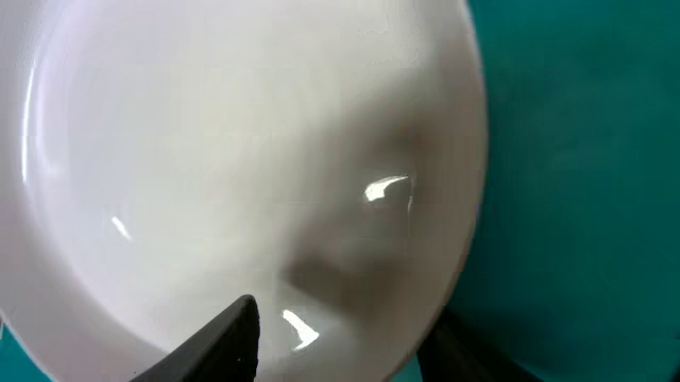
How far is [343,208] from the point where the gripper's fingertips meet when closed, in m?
0.031

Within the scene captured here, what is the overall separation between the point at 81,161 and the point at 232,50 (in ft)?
0.262

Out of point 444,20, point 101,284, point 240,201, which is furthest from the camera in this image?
point 101,284

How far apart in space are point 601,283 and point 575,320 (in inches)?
0.49

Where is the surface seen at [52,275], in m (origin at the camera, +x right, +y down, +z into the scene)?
(-0.118, 0.036, 0.142)

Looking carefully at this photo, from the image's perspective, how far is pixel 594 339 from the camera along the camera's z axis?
0.305 feet

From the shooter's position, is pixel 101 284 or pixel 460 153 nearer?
pixel 460 153

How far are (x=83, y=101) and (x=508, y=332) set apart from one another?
17.0 cm

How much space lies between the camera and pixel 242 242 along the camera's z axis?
11.7 centimetres

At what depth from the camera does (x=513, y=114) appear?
0.094 m

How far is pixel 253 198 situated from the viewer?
0.376 feet

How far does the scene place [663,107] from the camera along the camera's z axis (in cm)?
8.5

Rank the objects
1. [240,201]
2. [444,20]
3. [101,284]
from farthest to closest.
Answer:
[101,284] → [240,201] → [444,20]

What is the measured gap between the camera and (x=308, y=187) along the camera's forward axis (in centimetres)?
10.8

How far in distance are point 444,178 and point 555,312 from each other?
0.158ft

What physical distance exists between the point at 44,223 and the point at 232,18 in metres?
0.118

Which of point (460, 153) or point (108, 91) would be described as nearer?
point (460, 153)

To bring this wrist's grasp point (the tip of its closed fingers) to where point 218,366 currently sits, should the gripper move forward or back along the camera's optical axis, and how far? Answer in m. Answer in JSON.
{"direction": "back", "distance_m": 0.028}

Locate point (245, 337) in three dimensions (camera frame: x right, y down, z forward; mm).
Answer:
(-22, 36, 83)

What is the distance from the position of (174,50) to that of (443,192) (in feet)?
0.334

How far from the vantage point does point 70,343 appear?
0.443 ft

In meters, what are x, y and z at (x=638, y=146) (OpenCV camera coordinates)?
(0.077, -0.011, 0.087)

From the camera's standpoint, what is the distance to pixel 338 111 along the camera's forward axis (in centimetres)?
10.4

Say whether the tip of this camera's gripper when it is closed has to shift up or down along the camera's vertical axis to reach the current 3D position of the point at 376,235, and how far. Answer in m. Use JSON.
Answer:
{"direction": "up", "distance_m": 0.021}

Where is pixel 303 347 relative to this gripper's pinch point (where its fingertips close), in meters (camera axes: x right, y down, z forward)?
(-0.011, 0.018, 0.020)

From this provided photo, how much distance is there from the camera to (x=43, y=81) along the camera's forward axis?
139 millimetres
